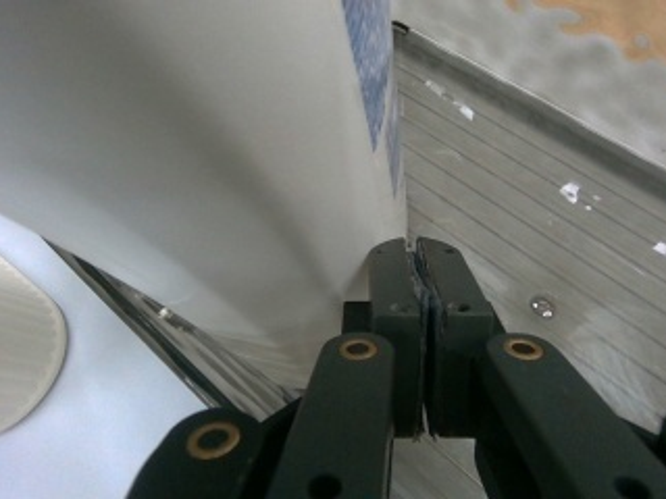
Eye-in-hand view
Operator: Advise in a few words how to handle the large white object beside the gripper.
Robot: Grip gently and avoid crushing it.
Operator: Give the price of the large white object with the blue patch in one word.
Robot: Unknown
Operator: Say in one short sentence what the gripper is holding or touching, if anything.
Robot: The gripper's jaws look closed with nothing clearly held between them, though they are right by a large white object and may be touching it.
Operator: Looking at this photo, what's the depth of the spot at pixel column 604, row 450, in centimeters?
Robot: ~4.8cm.
